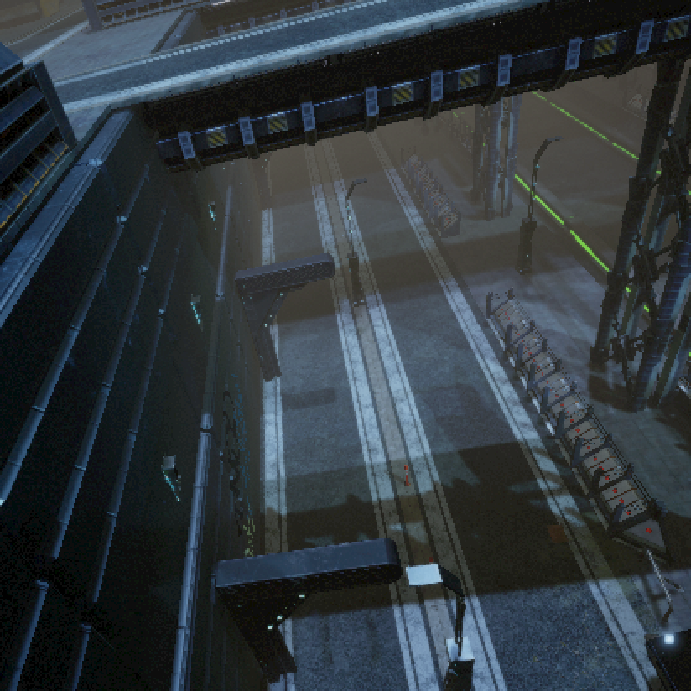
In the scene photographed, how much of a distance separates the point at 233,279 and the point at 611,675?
1592 centimetres

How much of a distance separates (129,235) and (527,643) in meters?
12.9

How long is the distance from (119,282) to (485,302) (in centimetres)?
1925

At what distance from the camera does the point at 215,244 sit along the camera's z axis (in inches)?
715

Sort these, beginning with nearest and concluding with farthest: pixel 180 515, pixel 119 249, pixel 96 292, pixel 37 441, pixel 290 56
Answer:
pixel 37 441, pixel 96 292, pixel 119 249, pixel 180 515, pixel 290 56

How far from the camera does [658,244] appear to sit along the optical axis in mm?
18219

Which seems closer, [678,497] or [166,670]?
[166,670]

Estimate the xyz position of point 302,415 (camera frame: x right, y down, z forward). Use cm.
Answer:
(-174, 275, 2050)

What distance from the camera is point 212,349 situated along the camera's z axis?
14.4m

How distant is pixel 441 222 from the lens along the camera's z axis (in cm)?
2956

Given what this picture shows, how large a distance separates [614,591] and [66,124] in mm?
15838

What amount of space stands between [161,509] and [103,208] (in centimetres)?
485

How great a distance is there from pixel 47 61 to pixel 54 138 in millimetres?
13074

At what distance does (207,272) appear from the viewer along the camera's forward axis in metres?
15.9

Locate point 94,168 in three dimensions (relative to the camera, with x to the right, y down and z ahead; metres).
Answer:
(-3.88, -2.68, 8.20)

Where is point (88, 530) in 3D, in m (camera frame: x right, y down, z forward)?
(-2.91, 2.09, 5.54)

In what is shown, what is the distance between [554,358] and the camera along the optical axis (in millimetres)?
21396

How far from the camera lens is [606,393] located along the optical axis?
19.6m

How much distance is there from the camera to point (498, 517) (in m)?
16.0

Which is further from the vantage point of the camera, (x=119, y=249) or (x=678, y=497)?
(x=678, y=497)

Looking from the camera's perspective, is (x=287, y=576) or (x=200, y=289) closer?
(x=287, y=576)

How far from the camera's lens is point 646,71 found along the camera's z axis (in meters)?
45.9

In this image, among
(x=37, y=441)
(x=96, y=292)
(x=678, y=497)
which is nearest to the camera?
(x=37, y=441)
